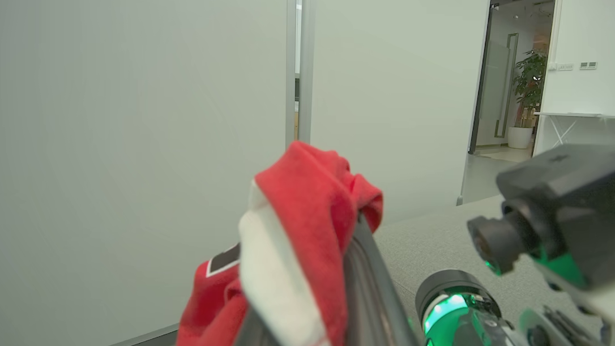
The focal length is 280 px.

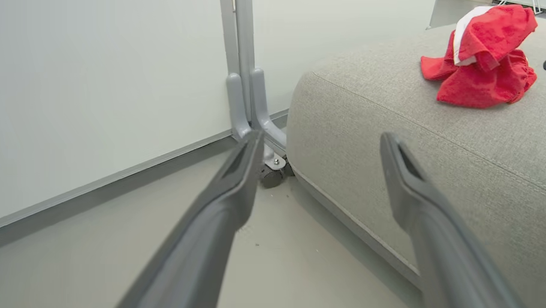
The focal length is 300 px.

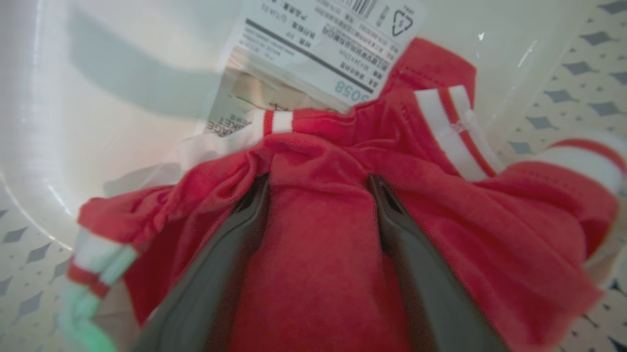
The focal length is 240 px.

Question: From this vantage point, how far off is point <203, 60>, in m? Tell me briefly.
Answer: Along the camera's viewing axis, point <203, 60> is 0.098 m out.

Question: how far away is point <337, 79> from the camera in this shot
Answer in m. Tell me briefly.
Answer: In camera coordinates, point <337, 79> has a depth of 0.108 m.

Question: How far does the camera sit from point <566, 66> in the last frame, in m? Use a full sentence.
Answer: Relative to the camera, point <566, 66> in the last frame sits at a depth of 0.101 m.

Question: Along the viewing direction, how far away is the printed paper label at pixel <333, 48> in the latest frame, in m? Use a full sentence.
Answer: Along the camera's viewing axis, the printed paper label at pixel <333, 48> in the latest frame is 0.103 m out.

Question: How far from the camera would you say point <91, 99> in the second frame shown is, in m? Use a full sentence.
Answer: Along the camera's viewing axis, point <91, 99> in the second frame shown is 0.590 m out.

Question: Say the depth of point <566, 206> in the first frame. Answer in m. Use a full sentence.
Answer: The photo places point <566, 206> in the first frame at a depth of 0.064 m.

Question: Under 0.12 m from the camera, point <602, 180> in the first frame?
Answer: yes

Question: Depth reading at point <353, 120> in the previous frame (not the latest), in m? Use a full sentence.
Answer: The distance between the lens and point <353, 120> in the previous frame (not the latest) is 0.453 m.

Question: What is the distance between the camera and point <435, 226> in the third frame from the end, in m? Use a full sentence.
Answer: Looking through the camera, point <435, 226> in the third frame from the end is about 0.696 m away.

